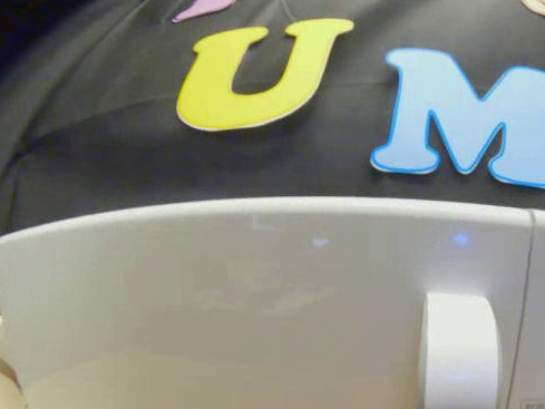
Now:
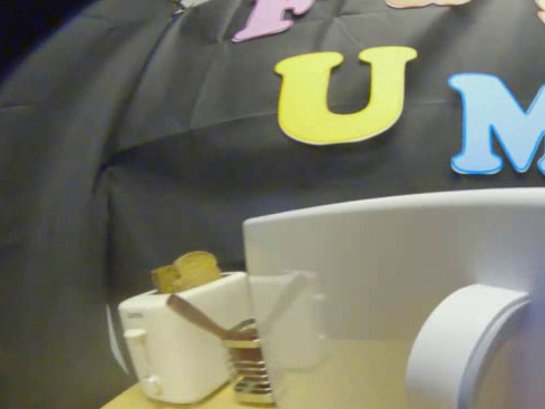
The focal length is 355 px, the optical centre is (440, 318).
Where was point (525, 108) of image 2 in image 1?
[480, 94]
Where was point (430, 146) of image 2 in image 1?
[349, 136]
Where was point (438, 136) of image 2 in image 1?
[361, 123]
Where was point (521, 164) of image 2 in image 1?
[465, 163]
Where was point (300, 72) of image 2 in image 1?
[216, 49]
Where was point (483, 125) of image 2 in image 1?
[420, 110]
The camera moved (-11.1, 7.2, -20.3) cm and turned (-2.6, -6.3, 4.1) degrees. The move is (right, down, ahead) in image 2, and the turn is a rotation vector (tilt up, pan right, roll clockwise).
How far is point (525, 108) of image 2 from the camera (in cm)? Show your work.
In image 1: (480, 94)
Lens distortion: too large to triangulate
Depth: about 73.1 cm
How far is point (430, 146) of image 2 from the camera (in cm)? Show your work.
In image 1: (349, 136)
Lens distortion: too large to triangulate
Depth: about 73.9 cm
